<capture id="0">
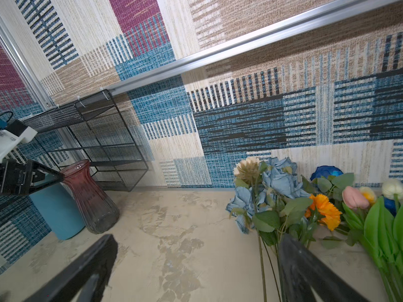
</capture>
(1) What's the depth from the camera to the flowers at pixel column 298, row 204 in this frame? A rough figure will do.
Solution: Around 31 cm.
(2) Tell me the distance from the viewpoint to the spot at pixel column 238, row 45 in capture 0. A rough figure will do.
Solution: The spot at pixel column 238, row 45 in capture 0 sits about 36 cm away.
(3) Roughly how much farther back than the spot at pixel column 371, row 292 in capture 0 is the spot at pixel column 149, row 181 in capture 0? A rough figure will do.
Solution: About 46 cm.
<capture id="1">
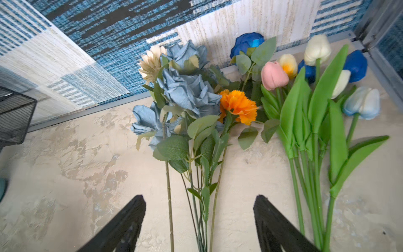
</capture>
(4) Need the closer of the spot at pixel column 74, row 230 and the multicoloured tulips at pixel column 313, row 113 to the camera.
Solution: Closer: the multicoloured tulips at pixel column 313, row 113
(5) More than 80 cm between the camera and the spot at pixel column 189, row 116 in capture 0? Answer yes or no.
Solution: no
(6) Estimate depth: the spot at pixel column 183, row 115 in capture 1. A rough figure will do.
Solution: About 21 cm.
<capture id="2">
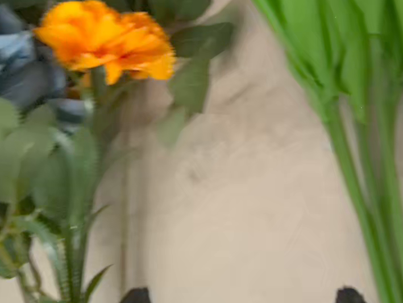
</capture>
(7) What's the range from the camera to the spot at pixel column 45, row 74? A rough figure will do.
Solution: 21 cm, roughly.
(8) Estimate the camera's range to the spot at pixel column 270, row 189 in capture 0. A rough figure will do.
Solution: That's 37 cm.
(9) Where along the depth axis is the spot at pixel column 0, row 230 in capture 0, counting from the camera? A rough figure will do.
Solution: That's 58 cm.
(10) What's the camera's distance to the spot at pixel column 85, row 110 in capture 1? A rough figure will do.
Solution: Roughly 46 cm from the viewpoint.
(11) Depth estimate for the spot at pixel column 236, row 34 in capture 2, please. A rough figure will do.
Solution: The depth is 24 cm.
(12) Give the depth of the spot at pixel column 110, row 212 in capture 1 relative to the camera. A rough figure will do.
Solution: Maybe 29 cm.
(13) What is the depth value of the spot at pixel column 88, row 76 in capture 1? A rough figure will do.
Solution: The depth is 37 cm.
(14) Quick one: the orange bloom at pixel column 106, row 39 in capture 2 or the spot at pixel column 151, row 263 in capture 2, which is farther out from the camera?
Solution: The spot at pixel column 151, row 263 in capture 2 is farther.
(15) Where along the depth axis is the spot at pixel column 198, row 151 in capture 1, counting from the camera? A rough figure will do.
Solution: That's 21 cm.
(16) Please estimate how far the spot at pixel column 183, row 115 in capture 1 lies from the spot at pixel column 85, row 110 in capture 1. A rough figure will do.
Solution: I'd say 44 cm.
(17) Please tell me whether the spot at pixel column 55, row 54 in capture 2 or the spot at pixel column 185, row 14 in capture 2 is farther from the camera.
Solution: the spot at pixel column 185, row 14 in capture 2
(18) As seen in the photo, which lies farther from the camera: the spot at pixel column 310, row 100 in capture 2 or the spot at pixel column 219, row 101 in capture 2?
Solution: Looks like the spot at pixel column 219, row 101 in capture 2.
